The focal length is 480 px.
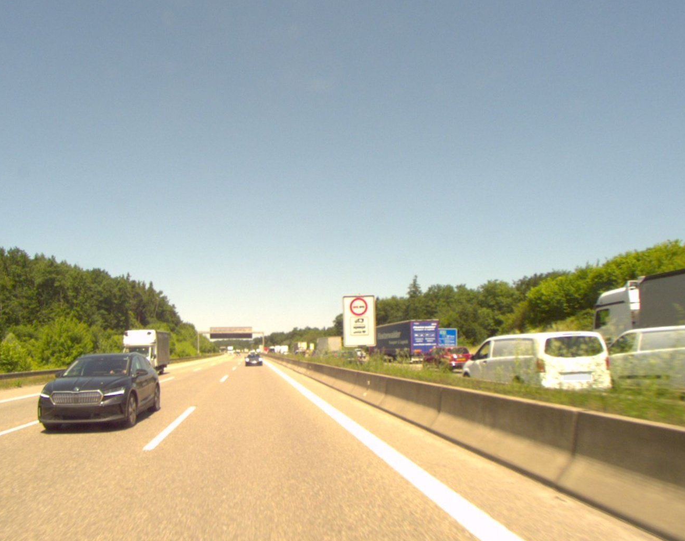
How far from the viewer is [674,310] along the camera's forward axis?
19.3 meters

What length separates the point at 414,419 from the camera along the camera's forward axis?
31.0 feet

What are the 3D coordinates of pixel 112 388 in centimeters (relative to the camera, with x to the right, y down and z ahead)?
(-473, 235, 882)

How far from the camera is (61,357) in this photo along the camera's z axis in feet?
130

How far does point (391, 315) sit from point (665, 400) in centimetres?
1389

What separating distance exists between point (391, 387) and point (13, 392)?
18.6 meters

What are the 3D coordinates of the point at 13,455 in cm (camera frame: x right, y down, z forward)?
(-558, 305, 681)

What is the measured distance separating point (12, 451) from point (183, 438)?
3.06 metres

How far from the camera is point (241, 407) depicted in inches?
519

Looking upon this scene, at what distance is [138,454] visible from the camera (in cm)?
694

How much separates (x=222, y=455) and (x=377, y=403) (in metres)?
6.12

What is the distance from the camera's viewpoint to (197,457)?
6.85 meters

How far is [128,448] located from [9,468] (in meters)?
1.97

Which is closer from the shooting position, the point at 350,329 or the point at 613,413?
the point at 613,413

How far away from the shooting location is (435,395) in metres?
8.80

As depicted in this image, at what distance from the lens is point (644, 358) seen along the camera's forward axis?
49.8 ft

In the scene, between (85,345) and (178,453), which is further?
(85,345)

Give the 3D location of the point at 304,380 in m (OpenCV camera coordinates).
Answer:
(-2.27, 5.99, 25.67)

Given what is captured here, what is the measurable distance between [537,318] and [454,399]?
47.9 meters

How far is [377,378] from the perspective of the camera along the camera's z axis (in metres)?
14.0

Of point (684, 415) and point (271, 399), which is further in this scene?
point (271, 399)

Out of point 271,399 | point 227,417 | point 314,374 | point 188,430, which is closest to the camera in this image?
point 188,430

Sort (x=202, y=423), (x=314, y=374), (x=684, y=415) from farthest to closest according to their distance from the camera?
(x=314, y=374) → (x=202, y=423) → (x=684, y=415)
